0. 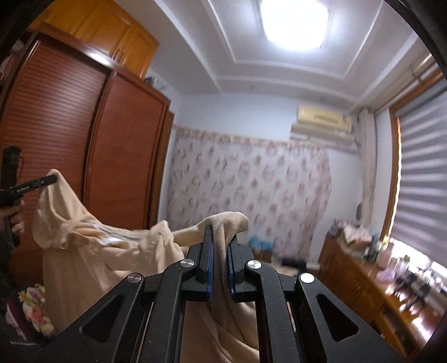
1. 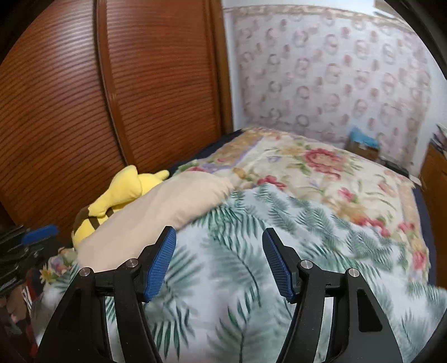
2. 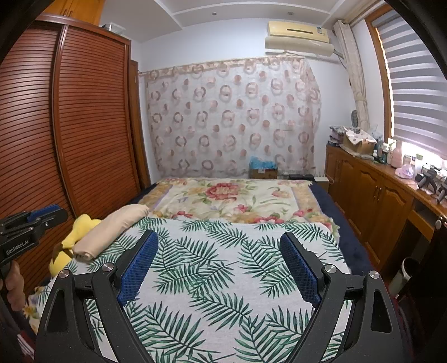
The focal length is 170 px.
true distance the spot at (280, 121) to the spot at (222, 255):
1.93 metres
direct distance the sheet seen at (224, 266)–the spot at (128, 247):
0.25 metres
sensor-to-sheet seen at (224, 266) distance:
0.33 metres
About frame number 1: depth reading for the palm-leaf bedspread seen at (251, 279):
0.18 metres
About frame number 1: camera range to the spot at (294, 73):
1.36 metres
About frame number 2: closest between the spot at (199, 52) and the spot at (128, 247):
the spot at (128, 247)
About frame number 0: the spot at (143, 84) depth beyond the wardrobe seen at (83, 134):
0.30 metres
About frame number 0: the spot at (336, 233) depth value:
1.71 metres
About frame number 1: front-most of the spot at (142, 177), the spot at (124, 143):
the spot at (142, 177)
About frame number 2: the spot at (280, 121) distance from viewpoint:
1.88 metres
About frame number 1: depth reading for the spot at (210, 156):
0.90 metres
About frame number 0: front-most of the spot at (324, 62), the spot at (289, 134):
the spot at (324, 62)
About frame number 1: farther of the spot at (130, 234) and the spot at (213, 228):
the spot at (213, 228)
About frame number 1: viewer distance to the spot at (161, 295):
0.17 metres
